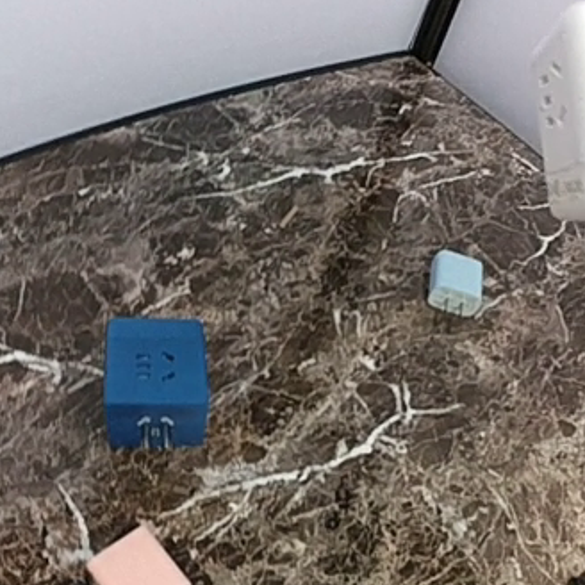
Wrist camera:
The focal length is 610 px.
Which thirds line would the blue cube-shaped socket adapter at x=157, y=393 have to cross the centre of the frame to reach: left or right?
Right

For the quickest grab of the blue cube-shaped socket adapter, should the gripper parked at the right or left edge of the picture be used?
Left

